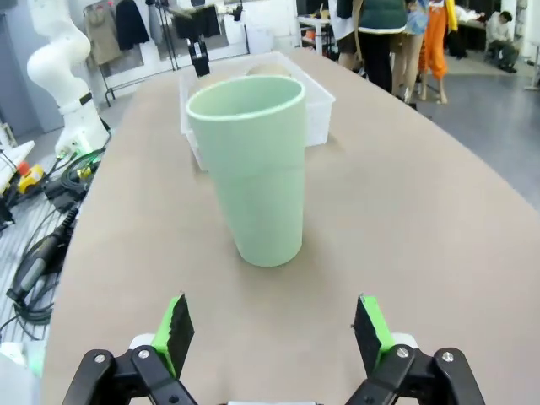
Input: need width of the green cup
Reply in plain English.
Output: Around 2.8 inches, I'd say.
